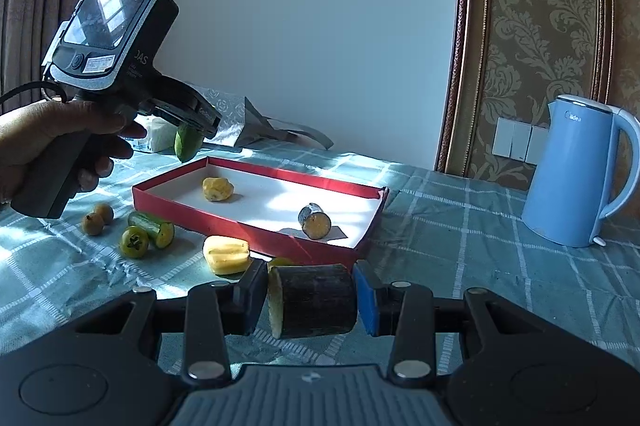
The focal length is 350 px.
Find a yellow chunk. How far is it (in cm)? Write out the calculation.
Position in the image: (228, 255)
Edge pixels: (203, 255), (249, 255)
Apparent size = 249 - 203 = 46 px
Real size: about 4.7 cm
Distance from the camera = focal length * real size / apparent size = 350 * 4.7 / 46 = 35.8 cm
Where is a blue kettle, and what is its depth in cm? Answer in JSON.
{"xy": [567, 206], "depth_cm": 43.8}
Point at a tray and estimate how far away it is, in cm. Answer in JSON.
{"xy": [262, 210], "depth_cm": 48.2}
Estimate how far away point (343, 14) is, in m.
0.876
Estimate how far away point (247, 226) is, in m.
0.373
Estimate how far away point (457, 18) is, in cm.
69.1
